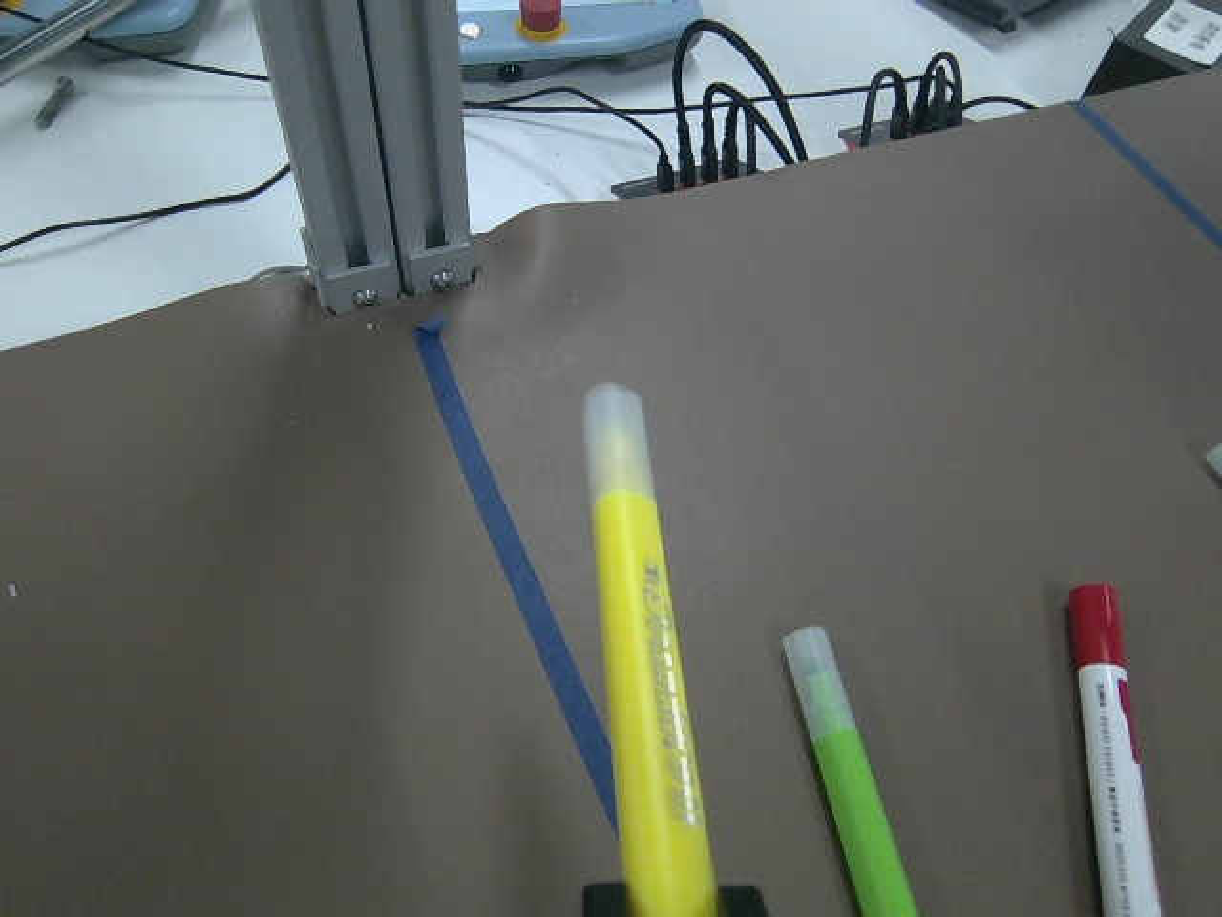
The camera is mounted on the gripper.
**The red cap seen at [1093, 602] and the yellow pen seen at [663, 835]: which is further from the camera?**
red cap

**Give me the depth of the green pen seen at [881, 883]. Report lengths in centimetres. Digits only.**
26.1

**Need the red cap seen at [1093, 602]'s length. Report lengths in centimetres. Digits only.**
2.8

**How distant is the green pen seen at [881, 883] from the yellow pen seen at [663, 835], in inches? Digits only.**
5.8

